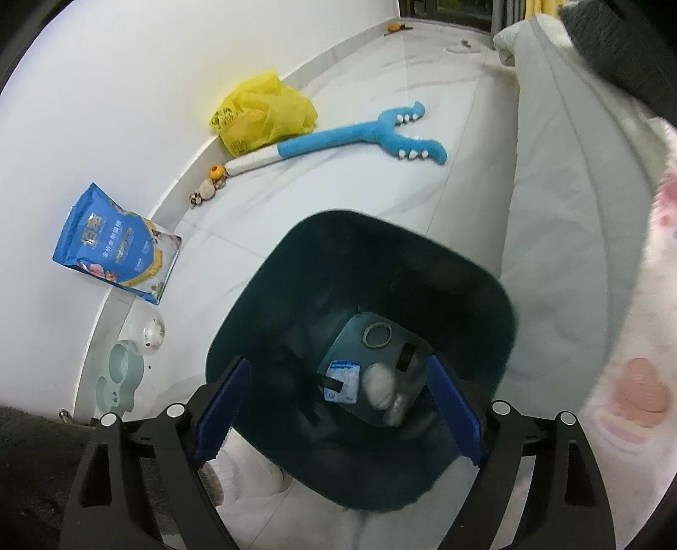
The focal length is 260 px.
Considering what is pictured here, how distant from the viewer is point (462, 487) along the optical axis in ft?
0.349

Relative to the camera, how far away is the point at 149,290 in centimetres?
58.1

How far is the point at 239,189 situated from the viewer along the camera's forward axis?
69.0cm

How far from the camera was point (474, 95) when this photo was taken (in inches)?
26.58

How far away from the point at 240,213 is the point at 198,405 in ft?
2.174

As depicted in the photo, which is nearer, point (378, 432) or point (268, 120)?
point (378, 432)

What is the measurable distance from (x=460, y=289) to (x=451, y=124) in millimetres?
683

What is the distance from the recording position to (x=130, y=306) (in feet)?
2.108

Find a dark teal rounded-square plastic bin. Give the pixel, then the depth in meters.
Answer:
[499, 304], 0.180 meters

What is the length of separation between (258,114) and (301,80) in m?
0.461

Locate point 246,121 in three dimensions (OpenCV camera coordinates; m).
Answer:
(-0.262, -0.470, 0.605)

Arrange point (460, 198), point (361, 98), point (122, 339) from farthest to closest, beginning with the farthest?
1. point (361, 98)
2. point (122, 339)
3. point (460, 198)

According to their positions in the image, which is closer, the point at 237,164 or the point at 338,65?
the point at 237,164

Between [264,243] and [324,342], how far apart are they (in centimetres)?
29.2

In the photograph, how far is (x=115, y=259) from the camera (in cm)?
46.3

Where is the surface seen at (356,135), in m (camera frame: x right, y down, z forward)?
(0.050, -0.413, 0.629)

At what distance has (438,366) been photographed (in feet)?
0.327

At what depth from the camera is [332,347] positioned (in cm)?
47.0
